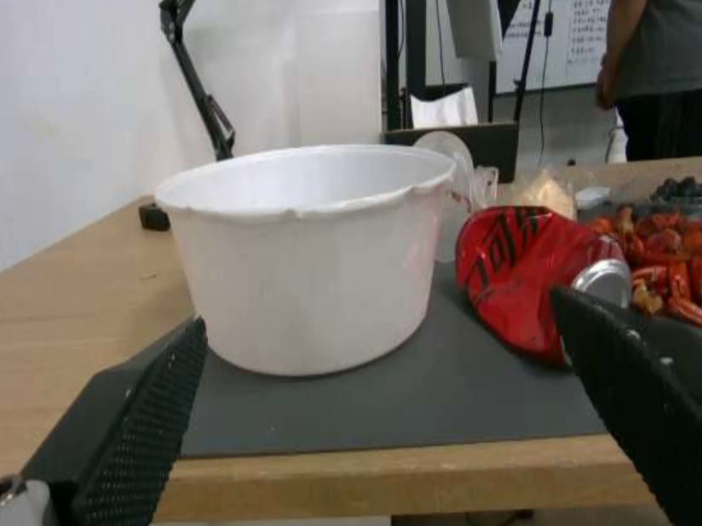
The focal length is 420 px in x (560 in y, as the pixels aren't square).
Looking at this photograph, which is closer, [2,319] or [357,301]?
[357,301]

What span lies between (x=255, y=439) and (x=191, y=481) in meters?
0.040

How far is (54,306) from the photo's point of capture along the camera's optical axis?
0.417 meters

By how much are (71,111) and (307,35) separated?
490mm

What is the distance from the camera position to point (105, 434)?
0.243ft

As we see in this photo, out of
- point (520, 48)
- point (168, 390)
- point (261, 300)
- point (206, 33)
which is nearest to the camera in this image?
point (168, 390)

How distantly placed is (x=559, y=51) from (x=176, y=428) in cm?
286.0

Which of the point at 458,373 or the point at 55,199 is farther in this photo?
the point at 55,199

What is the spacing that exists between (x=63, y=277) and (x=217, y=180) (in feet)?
0.814

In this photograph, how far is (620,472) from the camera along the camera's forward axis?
0.221 m

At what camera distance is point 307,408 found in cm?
26.6

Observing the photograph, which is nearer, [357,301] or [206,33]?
[357,301]

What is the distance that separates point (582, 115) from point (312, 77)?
8.151 feet

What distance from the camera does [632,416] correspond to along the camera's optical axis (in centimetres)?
9.0

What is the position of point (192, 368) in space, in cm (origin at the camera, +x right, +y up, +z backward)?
(-4.2, -2.1, -10.8)

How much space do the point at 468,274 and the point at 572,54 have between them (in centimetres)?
259.9

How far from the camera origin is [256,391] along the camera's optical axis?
0.283m

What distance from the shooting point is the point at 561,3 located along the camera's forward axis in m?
2.392

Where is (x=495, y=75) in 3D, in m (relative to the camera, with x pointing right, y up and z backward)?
(0.846, 0.829, -2.462)

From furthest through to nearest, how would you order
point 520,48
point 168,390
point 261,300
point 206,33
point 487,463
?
point 520,48
point 206,33
point 261,300
point 487,463
point 168,390

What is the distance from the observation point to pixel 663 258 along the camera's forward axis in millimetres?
363

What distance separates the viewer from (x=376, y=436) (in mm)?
244

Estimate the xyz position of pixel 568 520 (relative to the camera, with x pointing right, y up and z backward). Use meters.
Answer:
(0.608, -0.542, -1.147)
